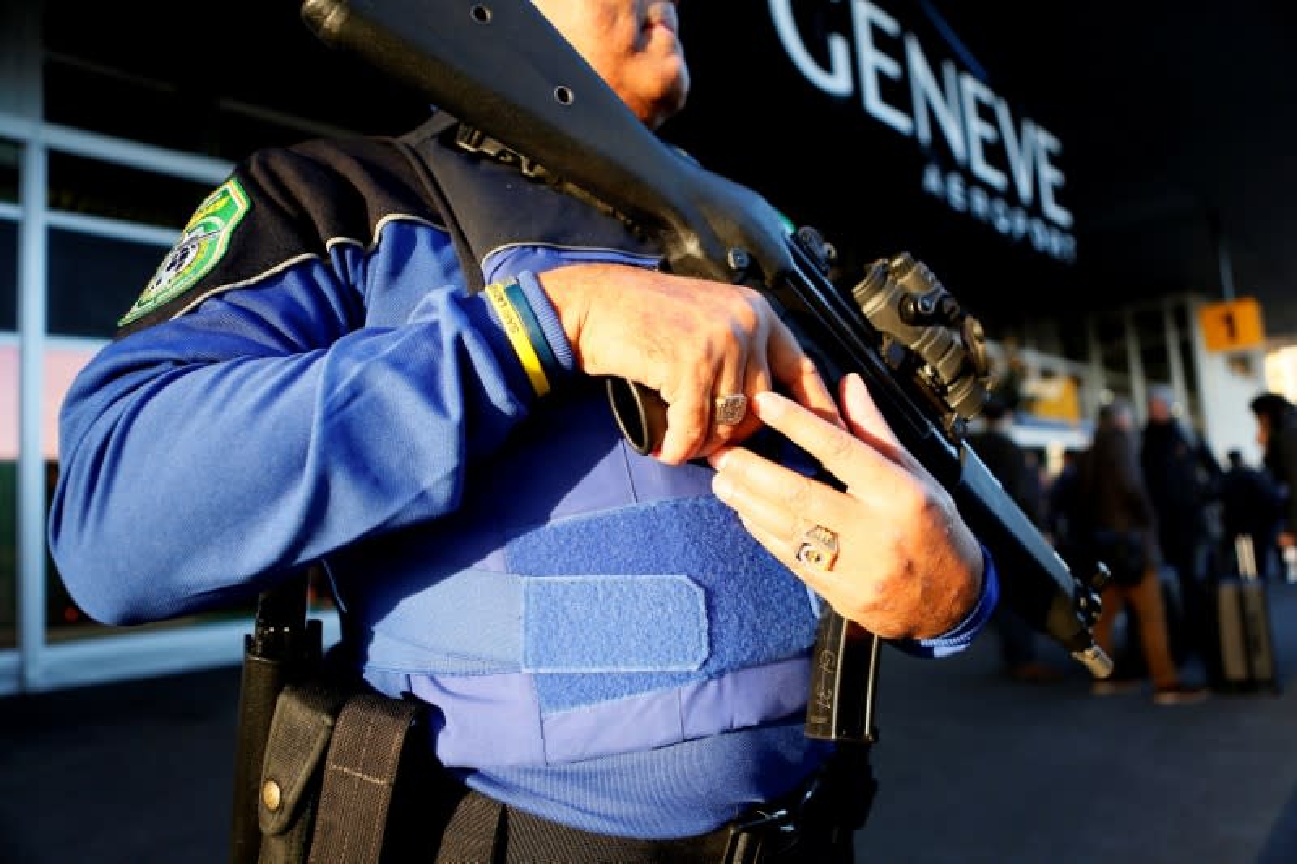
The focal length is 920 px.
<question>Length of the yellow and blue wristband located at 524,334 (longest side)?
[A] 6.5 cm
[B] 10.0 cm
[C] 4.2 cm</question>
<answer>A</answer>
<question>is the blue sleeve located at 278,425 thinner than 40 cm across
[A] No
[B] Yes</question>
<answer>B</answer>
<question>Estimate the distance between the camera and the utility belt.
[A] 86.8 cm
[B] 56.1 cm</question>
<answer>B</answer>
